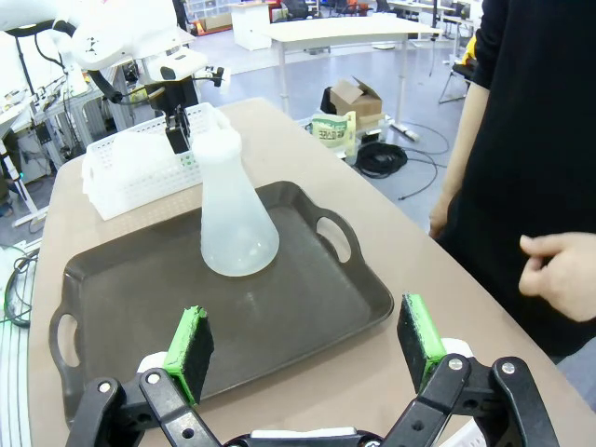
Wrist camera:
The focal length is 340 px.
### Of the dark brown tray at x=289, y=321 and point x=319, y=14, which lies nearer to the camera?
It's the dark brown tray at x=289, y=321.

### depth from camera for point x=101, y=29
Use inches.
Point x=101, y=29 sits about 14.6 in away.

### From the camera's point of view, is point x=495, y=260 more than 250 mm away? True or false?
True

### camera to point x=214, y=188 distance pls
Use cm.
I'd estimate 35.6 cm.

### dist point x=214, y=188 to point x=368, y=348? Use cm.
Approximately 24.0 cm.

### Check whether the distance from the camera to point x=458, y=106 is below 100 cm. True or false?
False

